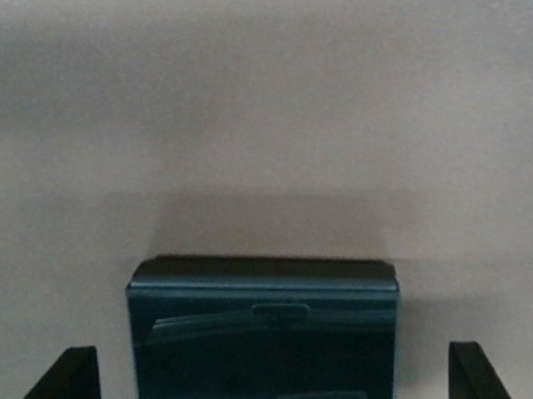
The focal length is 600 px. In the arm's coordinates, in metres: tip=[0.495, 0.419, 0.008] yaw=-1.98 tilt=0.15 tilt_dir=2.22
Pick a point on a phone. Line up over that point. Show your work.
Phone: pixel (264, 375)
Where the gripper would land: (274, 355)
Offset right in the image ≈ -0.002 m
Offset up in the image ≈ -0.003 m
Image right, in the arm's axes = (cos(yaw), sin(yaw)) = (cos(-1.98), sin(-1.98)) = (-0.398, -0.917)
Image up, in the arm's axes = (-sin(yaw), cos(yaw)) = (0.917, -0.398)
Move = offset right · image right + offset up · image up = -0.002 · (-0.398, -0.917) + (-0.003) · (0.917, -0.398) = (-0.002, 0.003) m
Goal = tip + move = (0.495, 0.419) + (-0.002, 0.003) = (0.493, 0.422) m
Distance to move = √((-0.002)² + 0.003²) = 0.004 m
Lined up to begin with (within 0.02 m)? 0.004 < 0.02, so yes
